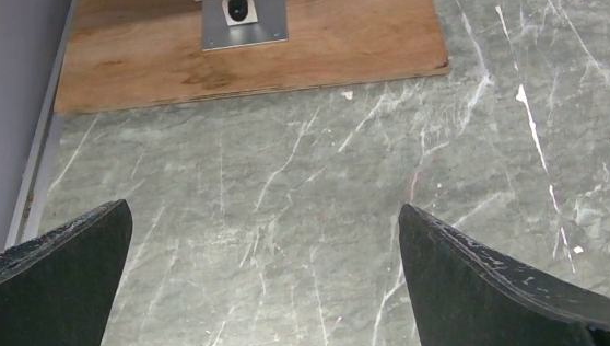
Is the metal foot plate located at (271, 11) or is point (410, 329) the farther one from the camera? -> The metal foot plate located at (271, 11)
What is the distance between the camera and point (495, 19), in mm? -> 539 mm
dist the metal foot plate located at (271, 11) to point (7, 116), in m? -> 0.327 m
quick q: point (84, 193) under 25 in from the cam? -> Yes
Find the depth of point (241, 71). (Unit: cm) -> 52.0 cm
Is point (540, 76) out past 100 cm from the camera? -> No
